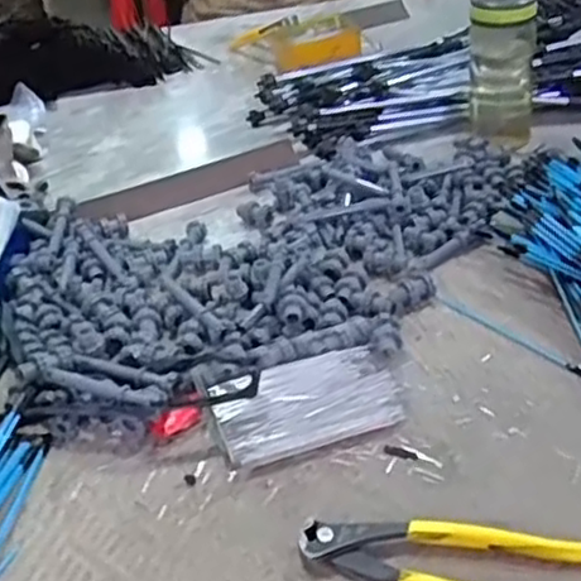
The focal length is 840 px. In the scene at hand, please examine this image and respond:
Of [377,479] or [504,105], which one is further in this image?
[504,105]

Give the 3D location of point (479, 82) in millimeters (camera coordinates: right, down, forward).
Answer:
(196, -216, 860)

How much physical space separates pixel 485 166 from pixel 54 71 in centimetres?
59.6

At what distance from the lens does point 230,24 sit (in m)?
1.334

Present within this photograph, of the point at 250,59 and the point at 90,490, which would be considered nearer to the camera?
the point at 90,490

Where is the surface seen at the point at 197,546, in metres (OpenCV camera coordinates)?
(-0.057, 0.156, 0.520)

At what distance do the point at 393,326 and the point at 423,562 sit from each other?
0.198 metres

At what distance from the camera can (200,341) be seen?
0.658 m

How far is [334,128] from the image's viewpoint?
93.8cm

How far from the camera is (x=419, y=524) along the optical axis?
0.500 m

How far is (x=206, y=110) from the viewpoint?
1074mm

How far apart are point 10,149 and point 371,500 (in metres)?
0.602

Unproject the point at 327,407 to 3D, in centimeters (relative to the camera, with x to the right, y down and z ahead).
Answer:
(2.6, 8.3, 60.0)

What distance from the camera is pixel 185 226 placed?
2.667 ft

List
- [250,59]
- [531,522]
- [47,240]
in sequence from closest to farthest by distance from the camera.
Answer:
1. [531,522]
2. [47,240]
3. [250,59]

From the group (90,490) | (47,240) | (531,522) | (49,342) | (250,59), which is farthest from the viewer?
(250,59)

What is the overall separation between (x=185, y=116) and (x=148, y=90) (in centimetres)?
10.8

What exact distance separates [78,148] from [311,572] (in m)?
0.678

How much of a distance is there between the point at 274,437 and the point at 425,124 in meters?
0.515

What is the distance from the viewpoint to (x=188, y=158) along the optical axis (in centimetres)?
97.6

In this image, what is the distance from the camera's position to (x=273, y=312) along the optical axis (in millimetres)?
672

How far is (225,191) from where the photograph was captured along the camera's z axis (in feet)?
2.902

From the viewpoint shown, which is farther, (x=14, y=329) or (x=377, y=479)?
(x=14, y=329)
